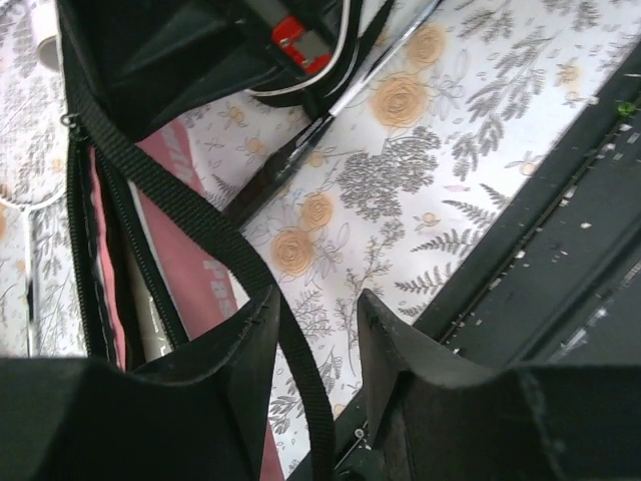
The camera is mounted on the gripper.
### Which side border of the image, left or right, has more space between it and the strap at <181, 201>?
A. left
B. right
B

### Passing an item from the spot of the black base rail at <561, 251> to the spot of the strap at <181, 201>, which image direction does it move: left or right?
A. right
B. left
B

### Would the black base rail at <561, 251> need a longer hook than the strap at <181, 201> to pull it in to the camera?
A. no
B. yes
B

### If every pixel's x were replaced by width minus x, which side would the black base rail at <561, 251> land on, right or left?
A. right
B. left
B

